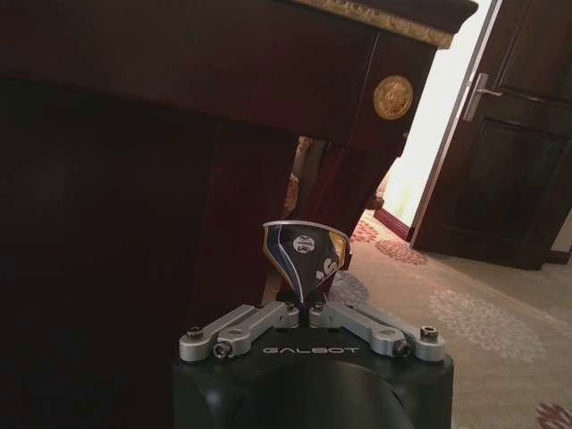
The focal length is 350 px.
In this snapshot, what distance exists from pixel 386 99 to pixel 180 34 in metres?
0.208

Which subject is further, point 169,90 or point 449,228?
point 449,228

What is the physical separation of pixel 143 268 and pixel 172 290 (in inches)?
4.70

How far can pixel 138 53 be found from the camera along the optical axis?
0.944ft

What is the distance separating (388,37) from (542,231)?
2308 mm

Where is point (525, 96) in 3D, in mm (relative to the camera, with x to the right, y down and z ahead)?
(1270, -628, 1815)

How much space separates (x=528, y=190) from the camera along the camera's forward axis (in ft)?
6.546

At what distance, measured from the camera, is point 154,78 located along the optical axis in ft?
1.003

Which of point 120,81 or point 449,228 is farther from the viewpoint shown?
point 449,228

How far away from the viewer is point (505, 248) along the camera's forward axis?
2110 mm

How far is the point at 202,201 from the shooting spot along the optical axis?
2.585 ft

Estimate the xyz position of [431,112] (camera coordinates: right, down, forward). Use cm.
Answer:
(90.2, -62.9, 211.0)

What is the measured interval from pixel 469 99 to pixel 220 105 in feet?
6.148

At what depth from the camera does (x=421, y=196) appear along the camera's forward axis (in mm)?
2099

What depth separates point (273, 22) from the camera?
0.987ft

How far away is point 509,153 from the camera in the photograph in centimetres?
191.4

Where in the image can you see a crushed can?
(304,253)

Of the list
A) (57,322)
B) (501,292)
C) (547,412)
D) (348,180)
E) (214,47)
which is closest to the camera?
(214,47)
